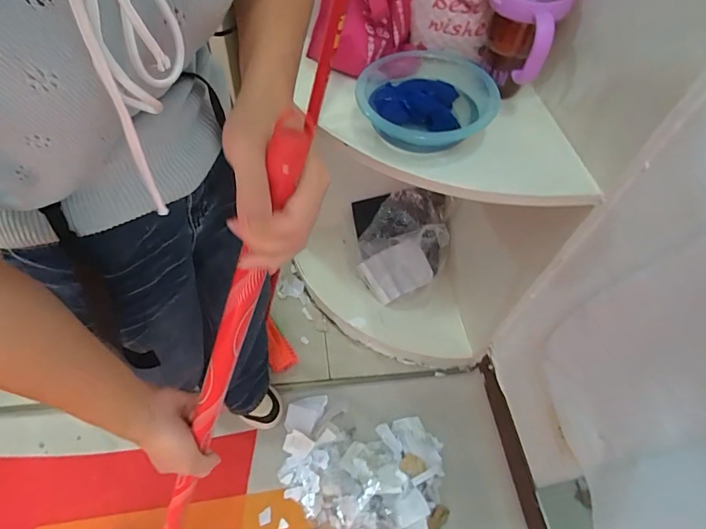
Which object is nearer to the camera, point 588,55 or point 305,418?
point 588,55

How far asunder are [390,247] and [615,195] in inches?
24.10

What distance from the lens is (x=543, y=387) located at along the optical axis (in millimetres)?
841

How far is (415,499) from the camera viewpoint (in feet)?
3.184

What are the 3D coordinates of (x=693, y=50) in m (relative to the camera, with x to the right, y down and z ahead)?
(0.346, -0.221, 0.457)

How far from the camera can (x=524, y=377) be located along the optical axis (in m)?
0.918

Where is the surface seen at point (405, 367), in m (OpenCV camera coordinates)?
(0.132, 0.268, 1.189)

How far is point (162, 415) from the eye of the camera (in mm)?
403

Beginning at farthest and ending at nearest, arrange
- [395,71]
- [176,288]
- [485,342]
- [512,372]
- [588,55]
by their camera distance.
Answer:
1. [485,342]
2. [512,372]
3. [395,71]
4. [588,55]
5. [176,288]

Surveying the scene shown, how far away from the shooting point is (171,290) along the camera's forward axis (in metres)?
0.512

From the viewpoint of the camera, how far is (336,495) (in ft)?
3.305

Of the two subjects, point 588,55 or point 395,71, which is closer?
point 588,55

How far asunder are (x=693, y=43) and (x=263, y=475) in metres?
1.062

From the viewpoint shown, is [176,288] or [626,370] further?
[626,370]

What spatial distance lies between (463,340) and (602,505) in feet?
1.605

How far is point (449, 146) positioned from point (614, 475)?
53.4 cm

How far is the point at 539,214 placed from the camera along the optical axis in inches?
30.23

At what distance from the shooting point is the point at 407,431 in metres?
1.084

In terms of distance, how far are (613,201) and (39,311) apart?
0.670m

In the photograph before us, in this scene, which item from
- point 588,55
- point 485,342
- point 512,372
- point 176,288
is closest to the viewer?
point 176,288

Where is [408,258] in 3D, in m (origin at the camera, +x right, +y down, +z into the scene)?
(0.141, -0.020, 1.159)

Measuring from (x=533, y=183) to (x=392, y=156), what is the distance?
9.38 inches

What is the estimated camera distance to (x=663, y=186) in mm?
525
